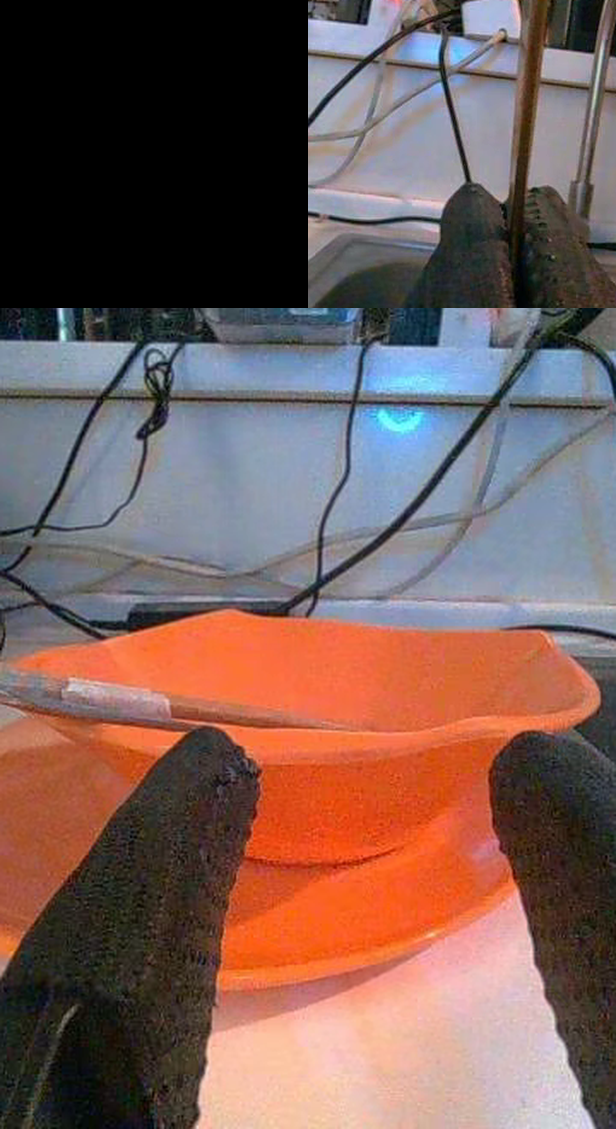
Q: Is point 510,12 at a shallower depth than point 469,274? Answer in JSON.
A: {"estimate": false}
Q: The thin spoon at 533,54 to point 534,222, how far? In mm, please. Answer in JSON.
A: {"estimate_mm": 28}
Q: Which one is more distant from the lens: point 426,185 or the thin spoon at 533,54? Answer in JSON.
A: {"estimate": "point 426,185"}
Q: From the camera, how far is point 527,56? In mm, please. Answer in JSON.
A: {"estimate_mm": 71}
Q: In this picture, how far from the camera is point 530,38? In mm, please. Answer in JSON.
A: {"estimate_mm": 70}
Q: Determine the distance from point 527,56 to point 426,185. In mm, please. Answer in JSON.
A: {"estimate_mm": 520}
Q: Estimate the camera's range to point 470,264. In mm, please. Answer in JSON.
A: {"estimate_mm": 68}
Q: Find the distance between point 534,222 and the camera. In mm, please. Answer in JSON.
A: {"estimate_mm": 81}
